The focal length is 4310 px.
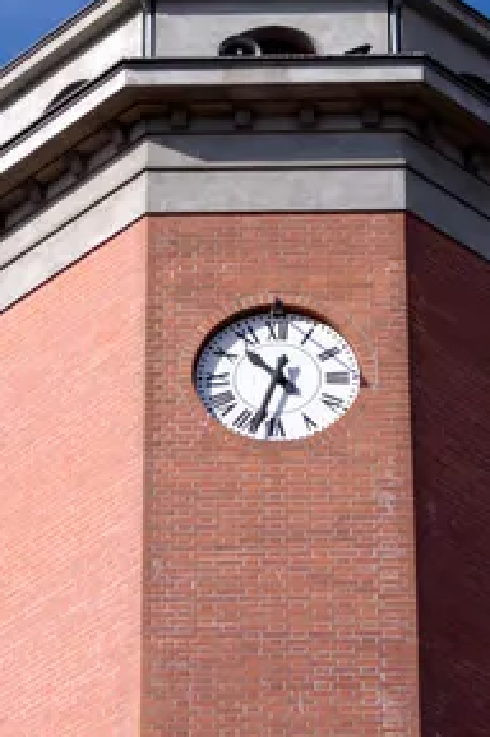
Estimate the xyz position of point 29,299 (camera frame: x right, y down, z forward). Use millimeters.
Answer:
(-1960, -626, 39171)

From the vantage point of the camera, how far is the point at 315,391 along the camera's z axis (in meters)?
37.2

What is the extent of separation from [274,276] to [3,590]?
362 centimetres

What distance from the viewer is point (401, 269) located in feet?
124

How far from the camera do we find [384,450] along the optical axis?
36.8 m

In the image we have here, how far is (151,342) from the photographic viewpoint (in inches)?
1473

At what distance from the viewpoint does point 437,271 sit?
3813cm

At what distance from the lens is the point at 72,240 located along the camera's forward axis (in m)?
39.0

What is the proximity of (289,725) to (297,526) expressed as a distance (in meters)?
1.89

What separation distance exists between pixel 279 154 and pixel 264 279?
1.35 meters

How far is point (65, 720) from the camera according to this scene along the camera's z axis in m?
36.2

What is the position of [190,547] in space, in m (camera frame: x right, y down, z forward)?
(-0.46, 1.50, 36.27)

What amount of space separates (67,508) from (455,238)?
432 centimetres

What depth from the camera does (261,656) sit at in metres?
35.7

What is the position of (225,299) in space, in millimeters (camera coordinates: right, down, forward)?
(-167, -602, 37632)

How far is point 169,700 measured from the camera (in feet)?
116

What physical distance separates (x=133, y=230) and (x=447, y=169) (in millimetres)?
2955

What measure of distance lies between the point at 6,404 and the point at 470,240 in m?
4.43
